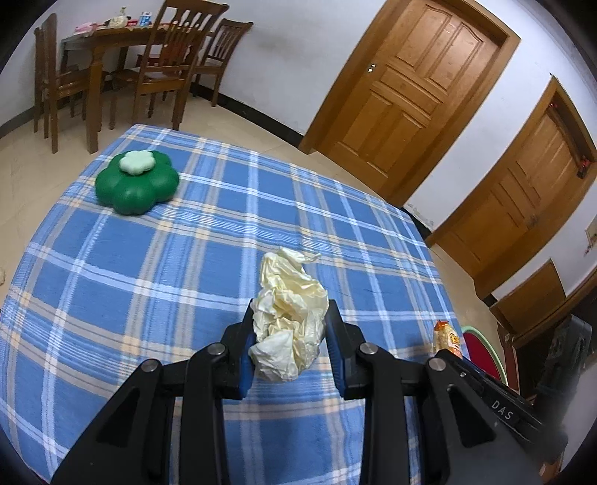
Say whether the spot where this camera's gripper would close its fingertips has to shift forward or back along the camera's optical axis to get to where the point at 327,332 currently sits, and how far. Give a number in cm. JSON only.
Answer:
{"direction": "back", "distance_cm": 3.4}

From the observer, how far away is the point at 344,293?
0.233 metres

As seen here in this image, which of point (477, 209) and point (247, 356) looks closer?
point (247, 356)

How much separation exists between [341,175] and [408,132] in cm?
69.6

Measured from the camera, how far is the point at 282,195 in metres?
0.298

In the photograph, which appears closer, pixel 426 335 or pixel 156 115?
pixel 426 335

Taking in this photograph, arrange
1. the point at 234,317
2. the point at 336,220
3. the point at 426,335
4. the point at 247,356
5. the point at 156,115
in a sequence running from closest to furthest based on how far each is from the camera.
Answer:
the point at 247,356 < the point at 234,317 < the point at 426,335 < the point at 336,220 < the point at 156,115

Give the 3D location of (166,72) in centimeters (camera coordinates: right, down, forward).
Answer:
(-77.5, -104.9, 90.8)

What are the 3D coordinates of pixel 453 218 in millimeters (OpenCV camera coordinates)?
(1291, -237, 1550)

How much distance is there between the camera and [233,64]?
155.4 cm

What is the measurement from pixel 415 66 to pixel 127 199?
203.1 cm

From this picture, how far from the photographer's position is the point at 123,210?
0.551 feet

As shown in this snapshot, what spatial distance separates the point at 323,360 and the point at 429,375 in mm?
132

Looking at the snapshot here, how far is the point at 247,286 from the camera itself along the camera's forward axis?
0.191 metres

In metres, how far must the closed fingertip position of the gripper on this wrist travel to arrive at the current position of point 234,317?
0.064

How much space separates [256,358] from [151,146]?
1.024 ft

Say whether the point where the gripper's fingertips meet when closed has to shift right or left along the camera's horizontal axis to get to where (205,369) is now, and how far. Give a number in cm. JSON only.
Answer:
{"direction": "left", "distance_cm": 2.9}

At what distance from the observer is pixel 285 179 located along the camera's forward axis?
32.7 centimetres

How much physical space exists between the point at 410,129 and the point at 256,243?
6.144 ft

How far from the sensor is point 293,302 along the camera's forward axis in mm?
96

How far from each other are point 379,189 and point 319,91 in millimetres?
995

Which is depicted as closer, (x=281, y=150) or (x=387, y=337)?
(x=387, y=337)

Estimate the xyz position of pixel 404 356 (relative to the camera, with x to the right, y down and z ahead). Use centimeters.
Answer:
(11.8, 11.8, 20.9)

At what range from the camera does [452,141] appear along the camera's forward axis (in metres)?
1.247

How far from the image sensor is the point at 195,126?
4.727 ft

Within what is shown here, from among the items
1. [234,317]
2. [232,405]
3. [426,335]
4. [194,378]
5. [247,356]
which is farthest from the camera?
[426,335]

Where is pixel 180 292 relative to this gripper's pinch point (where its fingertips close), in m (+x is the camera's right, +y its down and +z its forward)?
(-0.089, 0.001, 0.030)
